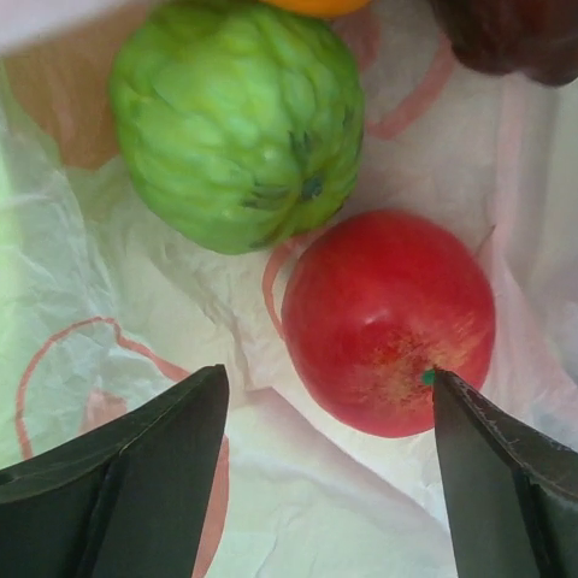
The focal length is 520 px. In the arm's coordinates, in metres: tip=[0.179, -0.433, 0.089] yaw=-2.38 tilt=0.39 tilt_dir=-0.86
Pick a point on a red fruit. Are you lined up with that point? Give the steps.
Red fruit: at (403, 343)
Spot straight below the gripper: (331, 273)
Gap right in the picture ≈ 0.022 m
Gap up in the picture ≈ 0.005 m, after correcting for the viewing angle (in raw pixels, the point is below the landing spot)
Picture right, in the arm's axes = (cos(yaw), sin(yaw)) = (cos(-2.38), sin(-2.38)) = (-0.724, -0.690)
Picture up, in the arm's axes = (-sin(yaw), cos(yaw)) = (0.690, -0.724)
Move = gap right · picture right + gap up · picture up = 0.022 · (-0.724, -0.690) + 0.005 · (0.690, -0.724) = (-0.012, -0.019) m
New position = tip + move = (0.179, -0.433) + (-0.012, -0.019) = (0.167, -0.452) m
Distance to move = √((-0.012)² + (-0.019)²) = 0.022 m
Lined up (within 0.02 m)? 0.022 ≥ 0.02, so no
